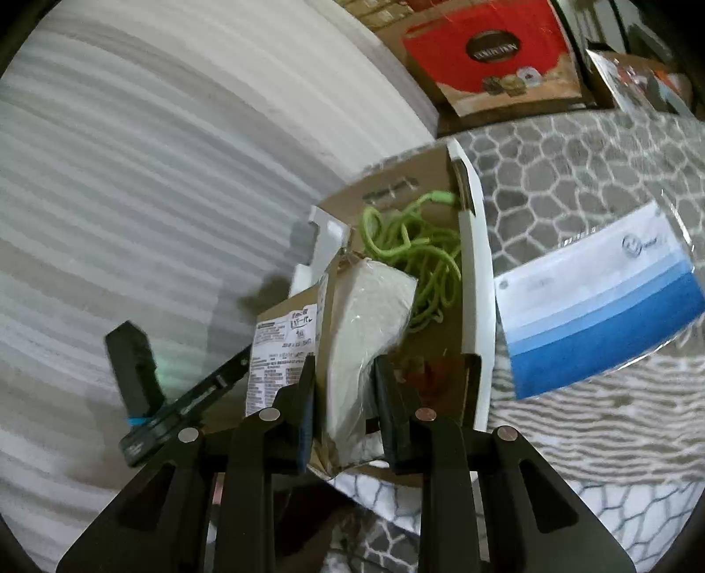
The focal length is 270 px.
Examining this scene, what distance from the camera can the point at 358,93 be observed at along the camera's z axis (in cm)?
36.9

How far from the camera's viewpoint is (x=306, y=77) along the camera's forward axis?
305 millimetres

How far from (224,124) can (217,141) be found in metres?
0.028

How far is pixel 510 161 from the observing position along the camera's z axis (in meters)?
0.206

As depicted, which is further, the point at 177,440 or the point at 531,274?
the point at 531,274

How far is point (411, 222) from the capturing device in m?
0.245

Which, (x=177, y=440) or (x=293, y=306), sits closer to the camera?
(x=177, y=440)

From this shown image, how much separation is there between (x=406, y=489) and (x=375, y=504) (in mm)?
38

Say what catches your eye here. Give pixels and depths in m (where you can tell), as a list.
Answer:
- green cord (410, 247)
- pale ribbed curtain (154, 176): 0.299 m
- plastic-wrapped white package (366, 318): 0.115 m
- grey patterned cloth (573, 176)

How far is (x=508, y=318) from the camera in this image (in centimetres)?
17.3

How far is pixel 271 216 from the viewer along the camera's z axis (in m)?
0.449

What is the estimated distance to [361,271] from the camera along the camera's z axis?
12.0 cm

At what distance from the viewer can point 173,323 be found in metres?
0.379

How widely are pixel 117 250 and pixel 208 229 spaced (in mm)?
158

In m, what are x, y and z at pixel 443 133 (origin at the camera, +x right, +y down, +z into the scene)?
(0.234, -0.379, 0.537)

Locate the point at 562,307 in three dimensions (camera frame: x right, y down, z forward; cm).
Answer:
(15.1, 1.0, 14.5)

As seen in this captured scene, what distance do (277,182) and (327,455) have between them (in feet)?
1.340

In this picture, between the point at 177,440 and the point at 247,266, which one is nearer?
the point at 177,440
